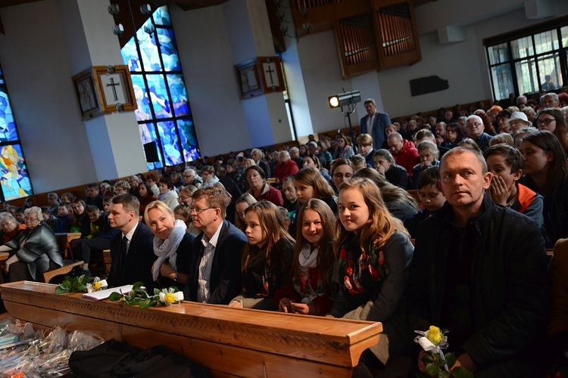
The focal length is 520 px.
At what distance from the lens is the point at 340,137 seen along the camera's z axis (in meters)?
10.0

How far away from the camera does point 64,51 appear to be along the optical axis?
11.6 m

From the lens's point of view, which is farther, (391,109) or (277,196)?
(391,109)

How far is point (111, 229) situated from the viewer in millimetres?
7723

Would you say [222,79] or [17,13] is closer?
[17,13]

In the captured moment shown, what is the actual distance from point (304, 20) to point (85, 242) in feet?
30.3

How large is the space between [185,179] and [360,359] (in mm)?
6732

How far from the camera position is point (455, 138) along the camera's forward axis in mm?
7137

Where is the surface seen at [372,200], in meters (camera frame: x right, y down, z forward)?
(0.43, 0.06, 2.53)

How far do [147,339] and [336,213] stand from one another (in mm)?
1883

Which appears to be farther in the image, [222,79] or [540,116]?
[222,79]

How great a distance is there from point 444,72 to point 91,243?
1151 centimetres

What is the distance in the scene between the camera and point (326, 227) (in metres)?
2.86

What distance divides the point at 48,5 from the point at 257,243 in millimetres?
10657

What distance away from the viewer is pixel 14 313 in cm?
423

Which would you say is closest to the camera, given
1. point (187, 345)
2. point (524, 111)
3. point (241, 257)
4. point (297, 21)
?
point (187, 345)

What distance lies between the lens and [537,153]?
3064mm

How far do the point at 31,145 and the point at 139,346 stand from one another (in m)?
11.0

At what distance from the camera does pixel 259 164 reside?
10.3 metres

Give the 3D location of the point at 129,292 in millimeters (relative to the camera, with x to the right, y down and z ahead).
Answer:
(-922, 619, 3098)

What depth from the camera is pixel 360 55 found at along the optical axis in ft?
48.6

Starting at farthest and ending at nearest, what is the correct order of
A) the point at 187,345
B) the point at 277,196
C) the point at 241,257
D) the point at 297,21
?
the point at 297,21 > the point at 277,196 > the point at 241,257 > the point at 187,345

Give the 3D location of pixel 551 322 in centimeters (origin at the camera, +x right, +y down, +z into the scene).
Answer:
(104, 52, 200)
